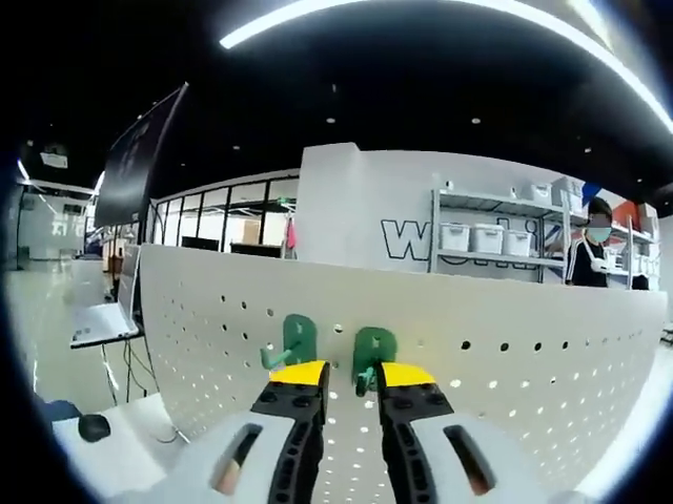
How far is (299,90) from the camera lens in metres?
1.845

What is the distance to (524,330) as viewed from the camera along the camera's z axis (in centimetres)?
9.6

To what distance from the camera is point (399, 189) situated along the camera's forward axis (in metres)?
2.525

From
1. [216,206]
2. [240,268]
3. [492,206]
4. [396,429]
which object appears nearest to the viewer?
[396,429]

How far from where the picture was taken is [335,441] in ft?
0.430

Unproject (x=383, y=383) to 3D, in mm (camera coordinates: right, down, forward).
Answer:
(15, 56, 87)

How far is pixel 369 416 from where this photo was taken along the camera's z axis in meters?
0.124

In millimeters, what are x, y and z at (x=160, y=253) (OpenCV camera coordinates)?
(-235, -6, 203)

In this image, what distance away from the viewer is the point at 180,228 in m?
4.227

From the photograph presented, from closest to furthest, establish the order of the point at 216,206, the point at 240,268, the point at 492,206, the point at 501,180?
the point at 240,268, the point at 492,206, the point at 501,180, the point at 216,206

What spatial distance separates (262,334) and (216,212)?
470.2cm

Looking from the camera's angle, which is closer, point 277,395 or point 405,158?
point 277,395

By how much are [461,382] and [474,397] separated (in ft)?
0.056

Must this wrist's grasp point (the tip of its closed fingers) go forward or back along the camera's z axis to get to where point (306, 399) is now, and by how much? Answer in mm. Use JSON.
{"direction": "back", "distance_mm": 60}

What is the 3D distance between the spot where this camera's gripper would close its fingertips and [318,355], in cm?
3.3

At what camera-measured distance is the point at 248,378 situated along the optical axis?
15.5 cm

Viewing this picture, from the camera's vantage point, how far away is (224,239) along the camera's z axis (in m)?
3.839

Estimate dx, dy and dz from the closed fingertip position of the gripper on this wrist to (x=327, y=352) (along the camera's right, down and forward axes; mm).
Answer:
(-25, 5, 5)

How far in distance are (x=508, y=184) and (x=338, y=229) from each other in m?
2.226

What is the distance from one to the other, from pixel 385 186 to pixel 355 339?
8.677ft

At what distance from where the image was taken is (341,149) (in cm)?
265.1

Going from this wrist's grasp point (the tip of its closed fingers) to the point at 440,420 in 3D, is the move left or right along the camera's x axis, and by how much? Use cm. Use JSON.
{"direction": "right", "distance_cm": 2.0}

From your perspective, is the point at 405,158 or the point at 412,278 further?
the point at 405,158

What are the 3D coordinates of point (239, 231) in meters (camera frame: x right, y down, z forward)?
(-2.049, -0.500, 3.785)

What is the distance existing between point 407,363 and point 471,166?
2.861 metres

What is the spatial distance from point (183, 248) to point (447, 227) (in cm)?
201.6

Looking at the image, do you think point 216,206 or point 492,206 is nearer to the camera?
point 492,206
